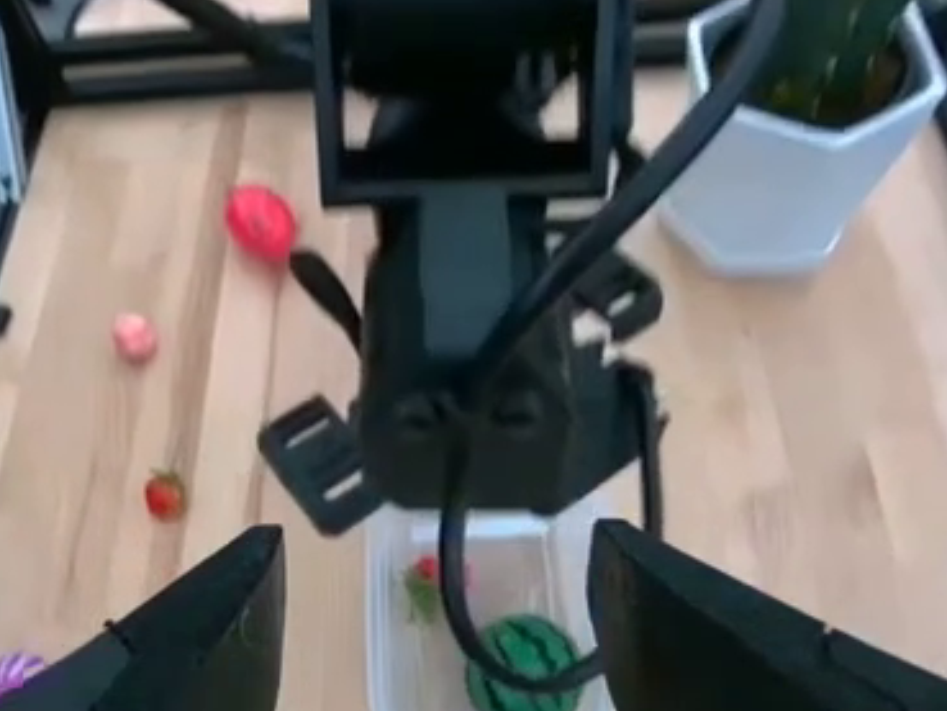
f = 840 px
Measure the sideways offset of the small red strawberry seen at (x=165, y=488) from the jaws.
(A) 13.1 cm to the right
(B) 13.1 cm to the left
B
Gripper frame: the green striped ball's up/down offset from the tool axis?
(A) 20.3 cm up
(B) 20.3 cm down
B
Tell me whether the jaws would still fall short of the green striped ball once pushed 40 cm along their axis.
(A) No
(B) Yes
A
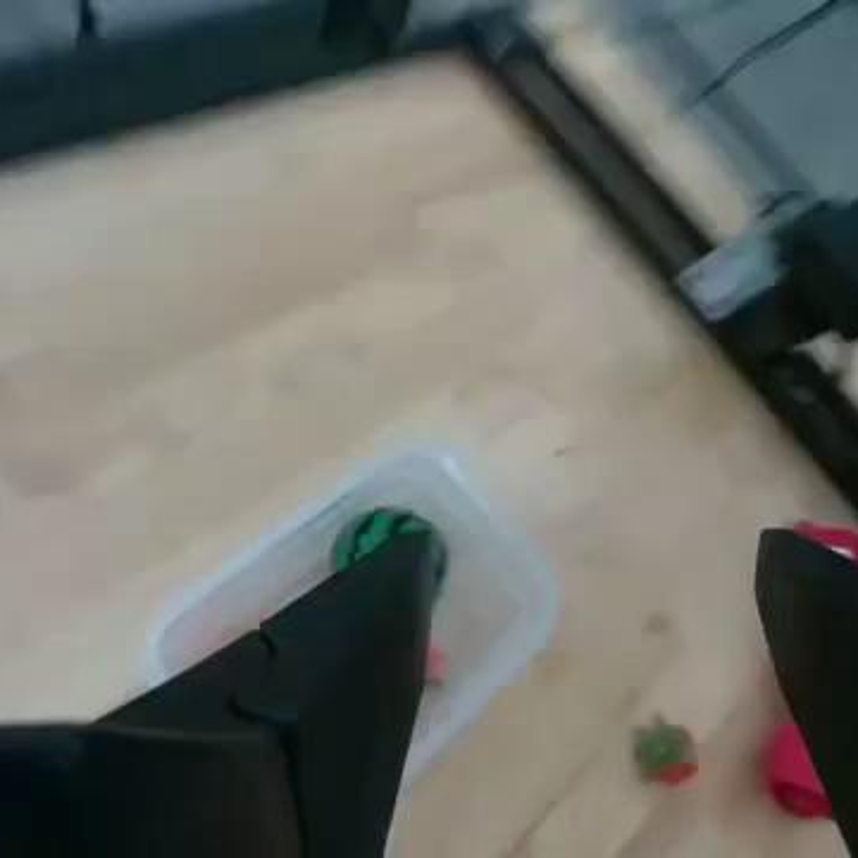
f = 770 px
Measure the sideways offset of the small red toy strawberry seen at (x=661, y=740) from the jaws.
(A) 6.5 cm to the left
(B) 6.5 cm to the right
B
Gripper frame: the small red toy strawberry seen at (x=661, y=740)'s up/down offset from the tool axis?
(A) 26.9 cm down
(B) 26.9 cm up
A
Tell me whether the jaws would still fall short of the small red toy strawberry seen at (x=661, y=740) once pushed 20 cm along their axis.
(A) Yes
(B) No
A
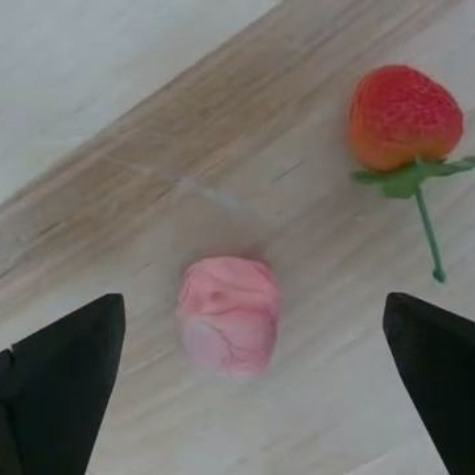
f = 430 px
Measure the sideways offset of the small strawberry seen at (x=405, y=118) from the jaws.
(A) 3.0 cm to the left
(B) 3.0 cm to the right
B
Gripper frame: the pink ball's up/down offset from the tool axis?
0.7 cm up.
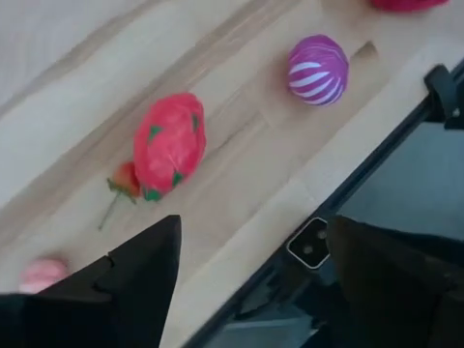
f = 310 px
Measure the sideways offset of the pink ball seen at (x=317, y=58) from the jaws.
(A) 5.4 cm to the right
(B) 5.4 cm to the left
A
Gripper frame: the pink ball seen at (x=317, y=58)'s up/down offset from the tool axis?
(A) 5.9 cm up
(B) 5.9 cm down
A
